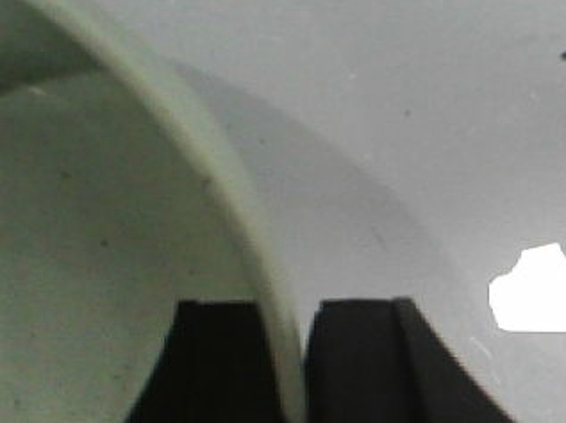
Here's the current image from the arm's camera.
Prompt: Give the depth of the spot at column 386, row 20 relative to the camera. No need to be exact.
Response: roughly 15 centimeters

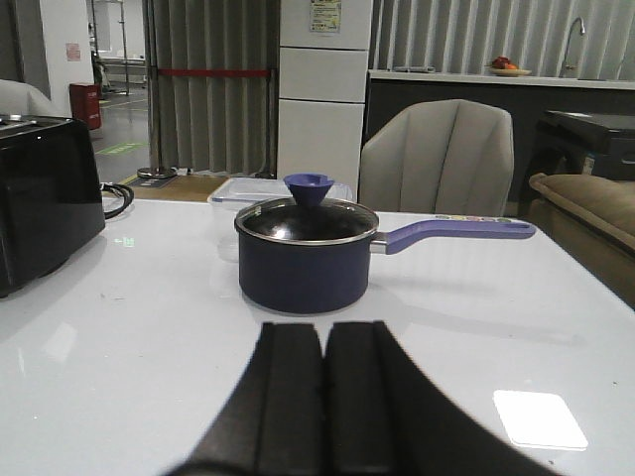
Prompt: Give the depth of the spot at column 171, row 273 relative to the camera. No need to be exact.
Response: roughly 64 centimeters

